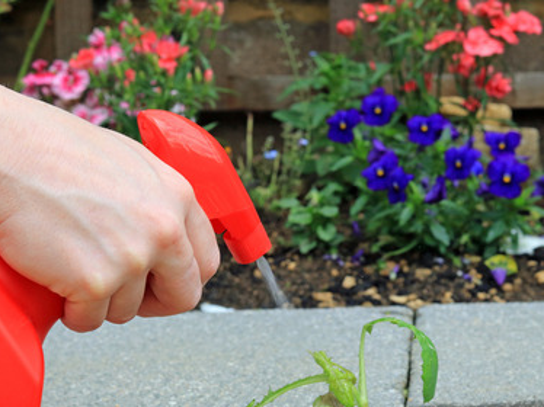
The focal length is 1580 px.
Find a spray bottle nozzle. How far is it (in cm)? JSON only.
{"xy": [207, 179], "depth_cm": 78.8}
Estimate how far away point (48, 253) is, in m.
0.73
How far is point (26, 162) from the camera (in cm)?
71.4
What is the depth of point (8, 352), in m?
0.74
